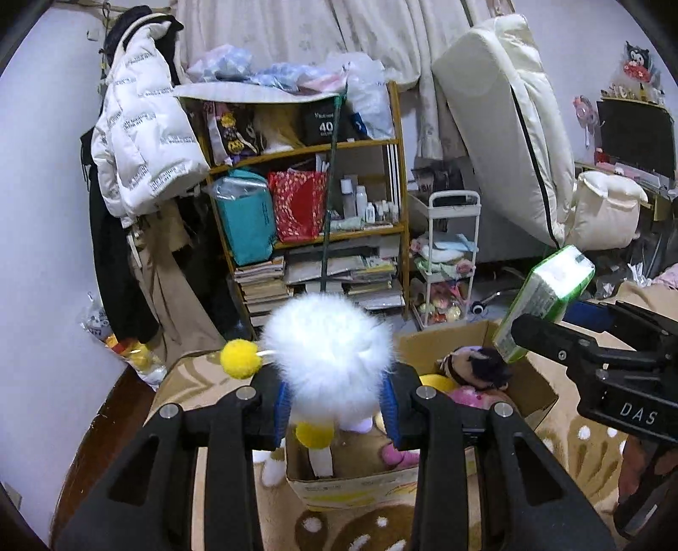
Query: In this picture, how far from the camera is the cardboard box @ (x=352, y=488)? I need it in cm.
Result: Around 14.3 cm.
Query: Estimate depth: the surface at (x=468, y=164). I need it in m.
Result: 0.997 m, roughly.
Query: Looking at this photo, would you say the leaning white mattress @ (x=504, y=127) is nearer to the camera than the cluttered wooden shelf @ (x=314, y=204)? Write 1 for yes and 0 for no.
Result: 1
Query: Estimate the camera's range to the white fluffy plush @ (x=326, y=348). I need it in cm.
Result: Estimated at 8.5 cm.
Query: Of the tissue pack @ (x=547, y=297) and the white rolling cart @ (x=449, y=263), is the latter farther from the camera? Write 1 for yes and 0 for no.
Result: 1
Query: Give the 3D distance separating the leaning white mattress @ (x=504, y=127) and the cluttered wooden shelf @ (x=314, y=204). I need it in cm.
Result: Around 67.4 cm.
